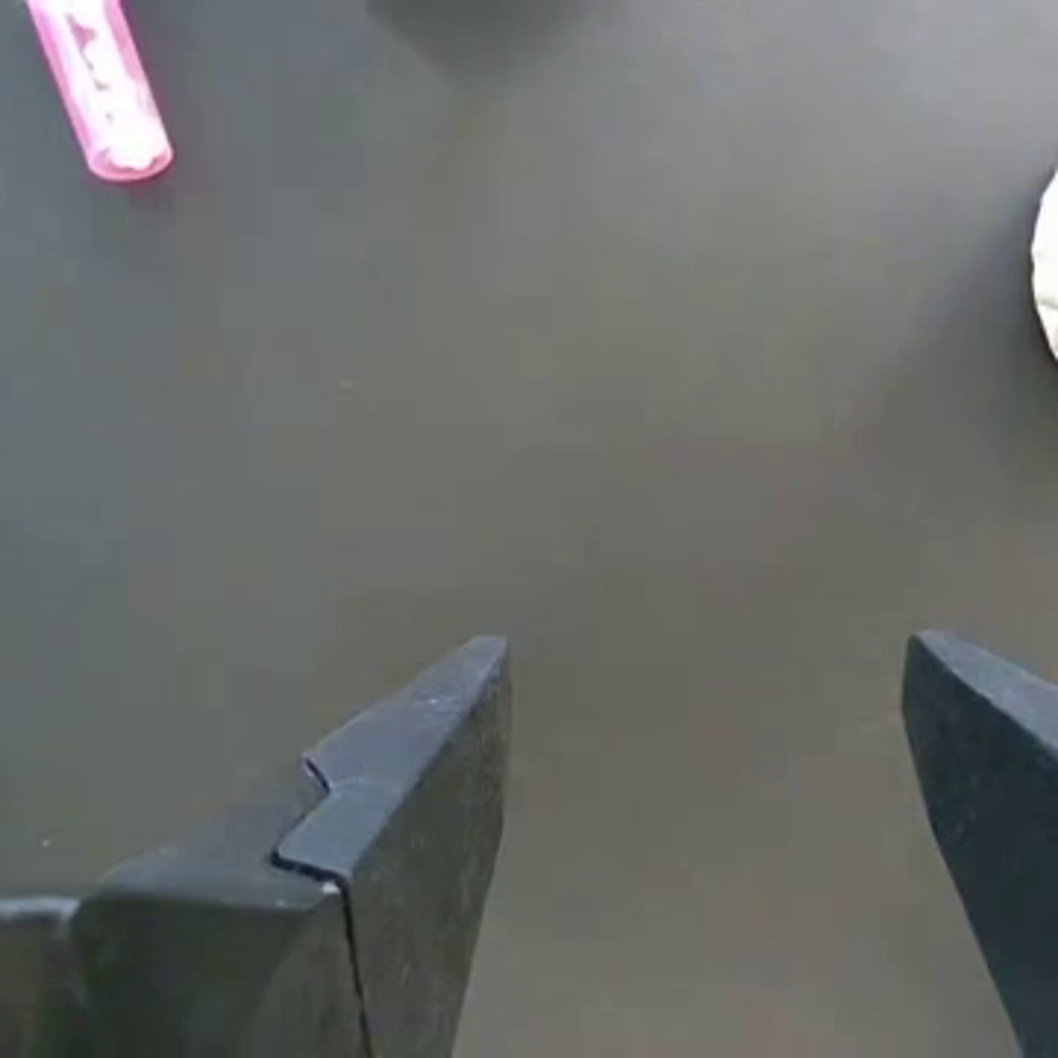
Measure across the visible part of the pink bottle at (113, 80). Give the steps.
Real size ≈ 2.3 cm
Edge pixels: (64, 98), (141, 70)
Size in pixels = √((141 - 64)² + (98 - 70)²) = 82 px
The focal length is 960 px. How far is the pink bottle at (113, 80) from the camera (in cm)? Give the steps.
Depth = focal length · real size / size in pixels = 960 · 2.3 / 82 = 26.9 cm
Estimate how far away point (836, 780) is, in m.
0.283
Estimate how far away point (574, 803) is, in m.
0.274
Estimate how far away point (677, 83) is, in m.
0.306
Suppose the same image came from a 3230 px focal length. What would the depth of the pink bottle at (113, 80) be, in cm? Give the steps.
Depth = focal length · real size / size in pixels = 3230 · 2.3 / 82 = 90.6 cm
